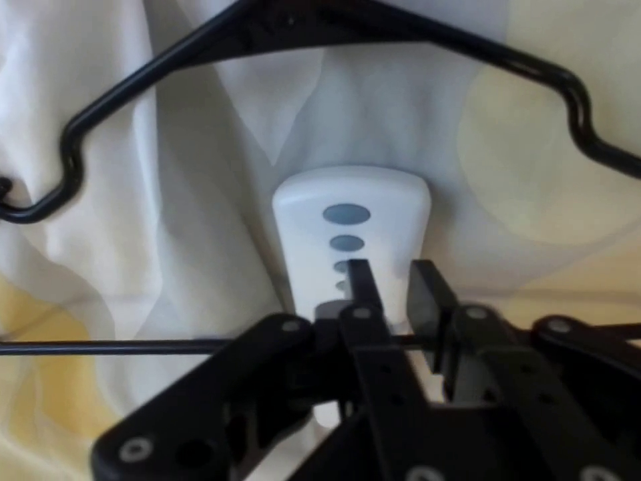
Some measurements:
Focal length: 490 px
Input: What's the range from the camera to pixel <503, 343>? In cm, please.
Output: I'd estimate 11.5 centimetres.
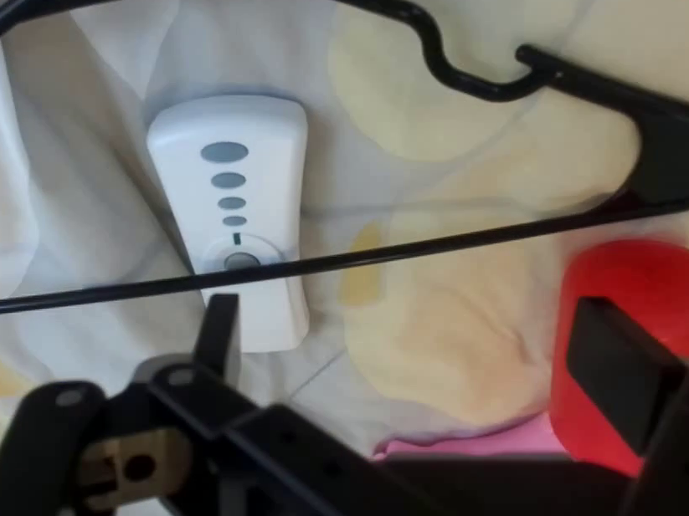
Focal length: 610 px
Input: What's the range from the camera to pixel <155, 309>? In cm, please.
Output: I'd estimate 27.8 centimetres.
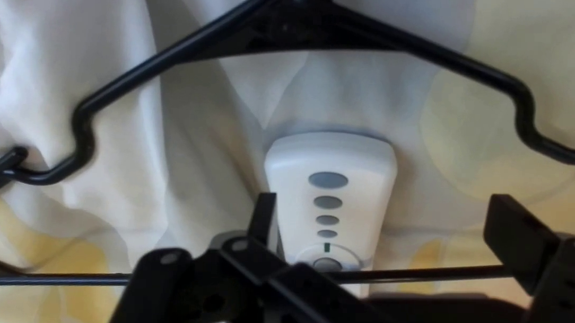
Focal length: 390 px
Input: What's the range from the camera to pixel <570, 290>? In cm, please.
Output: I'd estimate 8.5 centimetres.
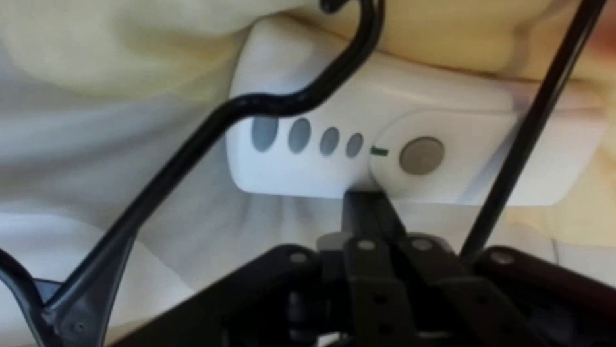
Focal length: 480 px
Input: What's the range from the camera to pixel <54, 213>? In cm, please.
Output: I'd estimate 14.9 centimetres.
